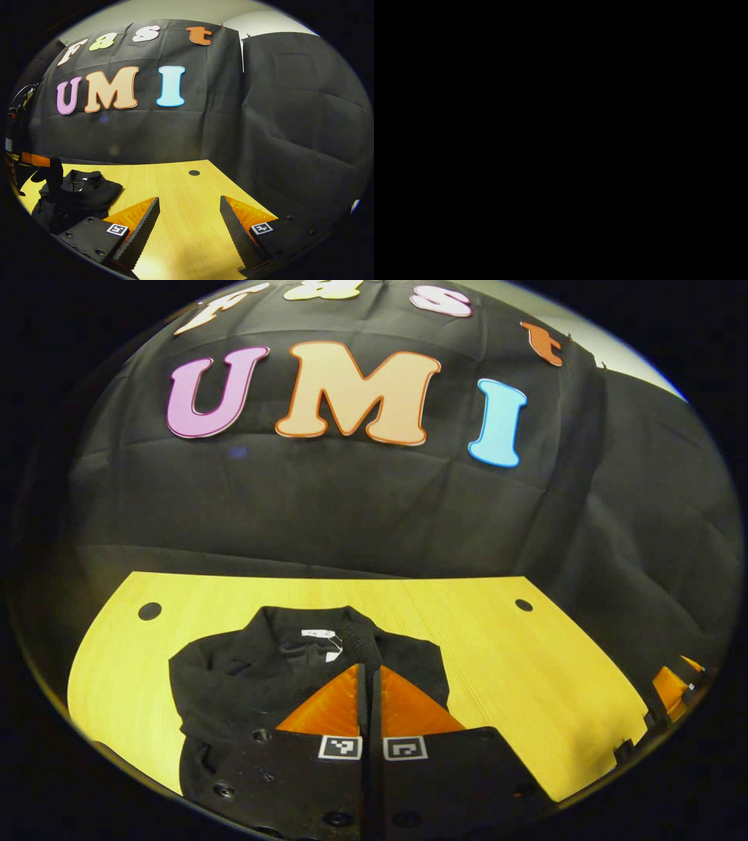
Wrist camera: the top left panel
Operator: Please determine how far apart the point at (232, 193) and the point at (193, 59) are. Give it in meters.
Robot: 0.884
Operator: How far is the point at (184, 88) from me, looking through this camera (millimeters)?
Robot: 729
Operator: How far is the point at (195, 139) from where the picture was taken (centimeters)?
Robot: 81.3
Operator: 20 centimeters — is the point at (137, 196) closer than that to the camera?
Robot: no
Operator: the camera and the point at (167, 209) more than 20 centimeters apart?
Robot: yes
